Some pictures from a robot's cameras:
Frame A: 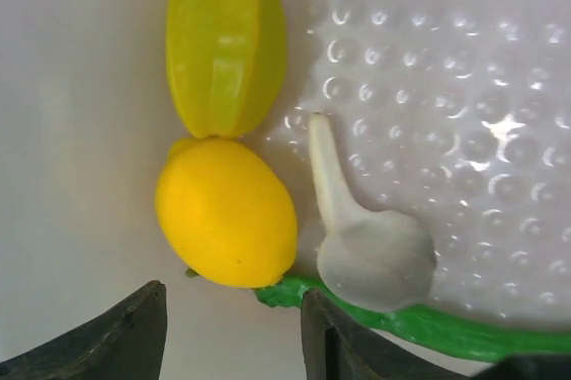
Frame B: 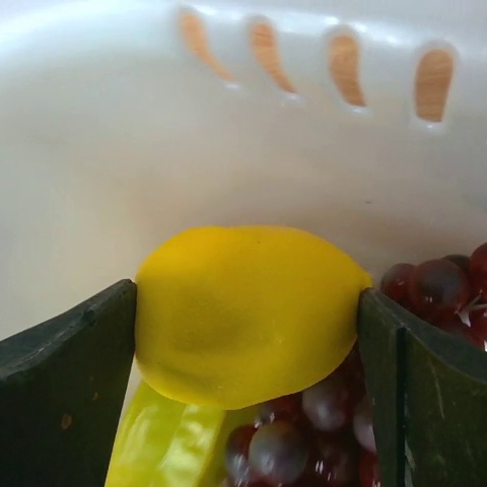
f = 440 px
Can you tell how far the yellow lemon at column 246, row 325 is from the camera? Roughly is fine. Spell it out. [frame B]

Thirteen centimetres

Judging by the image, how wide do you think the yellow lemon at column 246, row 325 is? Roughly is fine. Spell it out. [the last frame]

Seven centimetres

